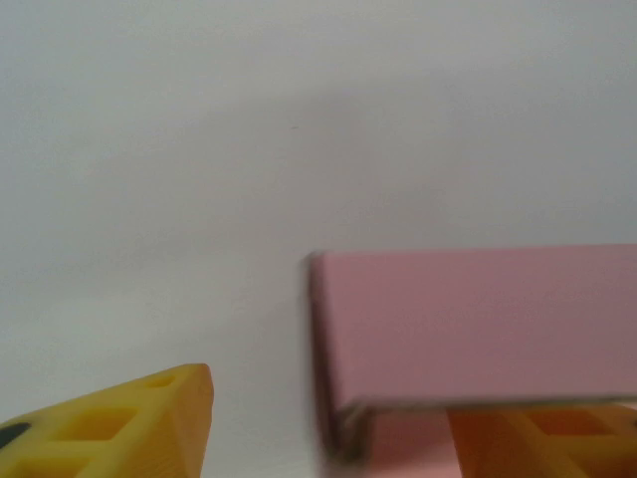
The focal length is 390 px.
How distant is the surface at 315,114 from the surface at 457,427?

approximately 26.4 cm

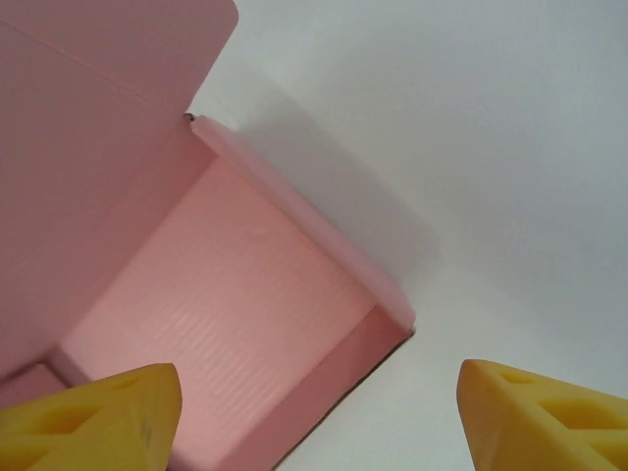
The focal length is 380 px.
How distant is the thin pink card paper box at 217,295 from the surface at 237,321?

approximately 1.5 cm

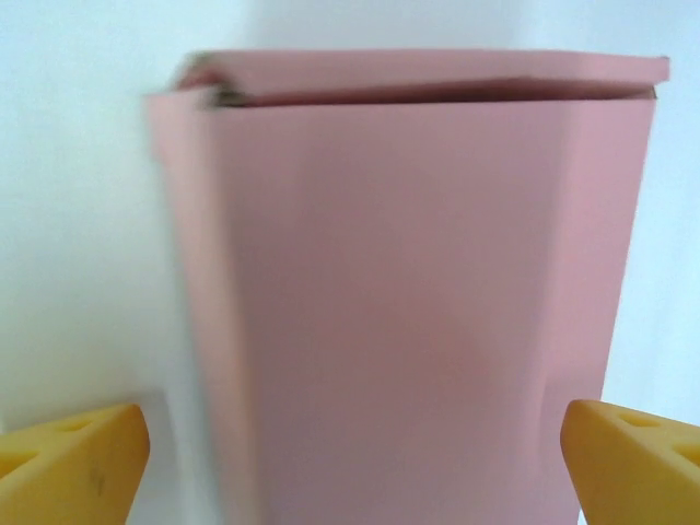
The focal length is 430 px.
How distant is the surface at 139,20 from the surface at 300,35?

approximately 3.2 cm

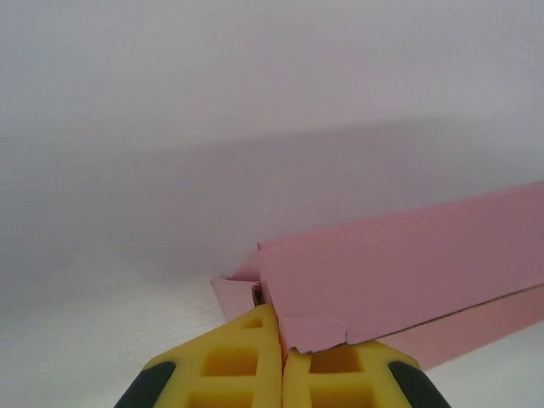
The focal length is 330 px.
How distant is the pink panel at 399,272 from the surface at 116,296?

approximately 14.0 cm

